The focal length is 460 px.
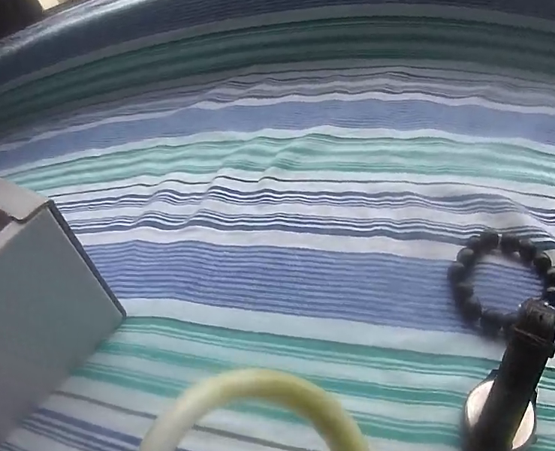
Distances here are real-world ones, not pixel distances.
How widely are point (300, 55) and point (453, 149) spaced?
0.738ft

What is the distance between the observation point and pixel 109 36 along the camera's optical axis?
532 mm

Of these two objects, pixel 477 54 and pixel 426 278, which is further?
pixel 477 54

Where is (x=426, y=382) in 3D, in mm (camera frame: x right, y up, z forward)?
(77, -71, 211)

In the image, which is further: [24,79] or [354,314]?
[24,79]

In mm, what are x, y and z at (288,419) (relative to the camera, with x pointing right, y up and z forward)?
(8, -91, 208)

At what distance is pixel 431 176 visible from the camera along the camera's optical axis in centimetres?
32.8

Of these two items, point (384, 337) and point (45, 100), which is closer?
point (384, 337)

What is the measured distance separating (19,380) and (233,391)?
0.561ft

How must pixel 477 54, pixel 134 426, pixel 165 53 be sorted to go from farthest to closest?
pixel 165 53 > pixel 477 54 > pixel 134 426

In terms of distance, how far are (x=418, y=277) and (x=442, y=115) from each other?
0.194 meters

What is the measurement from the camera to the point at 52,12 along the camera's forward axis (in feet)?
2.083

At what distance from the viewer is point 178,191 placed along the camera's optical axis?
14.53 inches

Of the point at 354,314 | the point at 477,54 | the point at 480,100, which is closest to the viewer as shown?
the point at 354,314

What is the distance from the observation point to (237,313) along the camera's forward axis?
0.263 m

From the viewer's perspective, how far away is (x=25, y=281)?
0.213 metres

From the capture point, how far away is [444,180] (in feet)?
1.057

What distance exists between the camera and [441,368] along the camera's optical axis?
215 mm

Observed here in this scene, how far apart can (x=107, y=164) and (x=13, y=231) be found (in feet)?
0.792

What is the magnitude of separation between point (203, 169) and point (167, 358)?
7.30 inches

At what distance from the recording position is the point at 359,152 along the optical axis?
0.363 metres

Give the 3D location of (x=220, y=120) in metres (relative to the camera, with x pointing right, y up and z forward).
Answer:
(-0.051, 0.104, 0.447)

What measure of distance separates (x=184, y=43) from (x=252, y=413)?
449 mm
